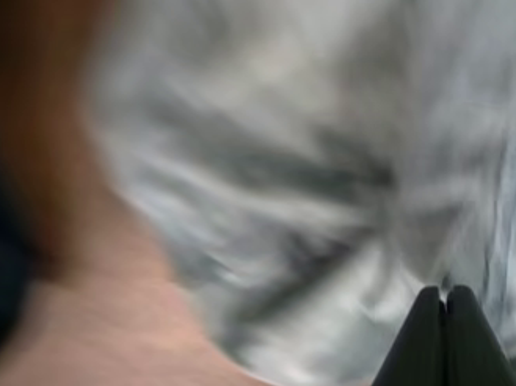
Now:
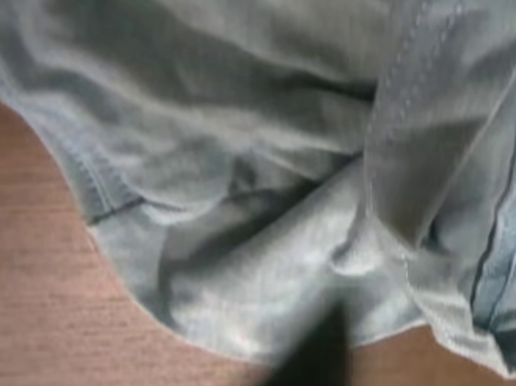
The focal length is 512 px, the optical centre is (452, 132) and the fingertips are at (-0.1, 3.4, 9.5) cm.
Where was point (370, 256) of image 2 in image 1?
[394, 300]
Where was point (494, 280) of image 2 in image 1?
[493, 314]
